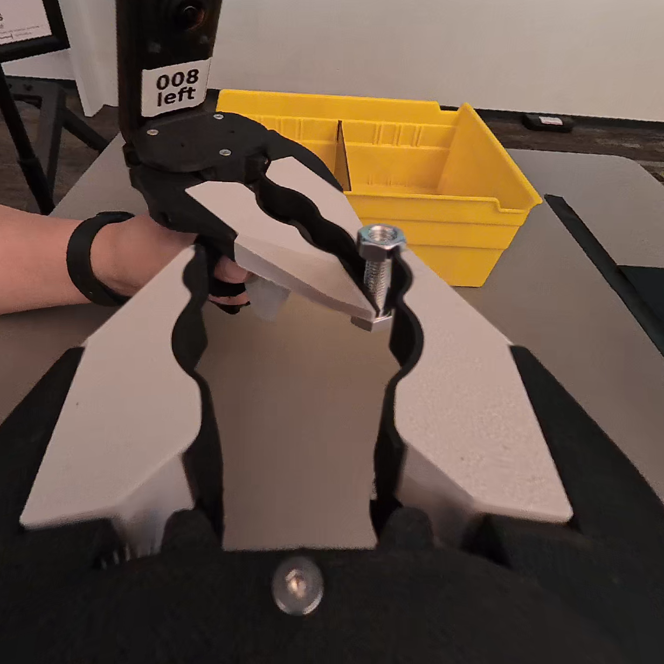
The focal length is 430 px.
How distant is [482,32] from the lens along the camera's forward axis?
2380mm

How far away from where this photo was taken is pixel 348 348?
354 millimetres

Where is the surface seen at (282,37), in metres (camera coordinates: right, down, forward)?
(-0.295, -1.729, 2.339)

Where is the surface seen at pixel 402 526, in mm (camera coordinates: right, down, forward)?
(9, 26, 63)

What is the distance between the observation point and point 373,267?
16.3 centimetres

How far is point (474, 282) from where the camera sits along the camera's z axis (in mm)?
413

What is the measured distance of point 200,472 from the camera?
7.4 centimetres

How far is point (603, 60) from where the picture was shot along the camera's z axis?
2518 mm

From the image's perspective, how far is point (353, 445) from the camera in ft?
0.985

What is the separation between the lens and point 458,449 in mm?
74

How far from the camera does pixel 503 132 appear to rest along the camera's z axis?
2.581 m

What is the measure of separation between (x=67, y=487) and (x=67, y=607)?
19mm

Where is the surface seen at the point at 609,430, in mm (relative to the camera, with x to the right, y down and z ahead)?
(194, 66, 330)

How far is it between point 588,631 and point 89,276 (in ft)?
1.006
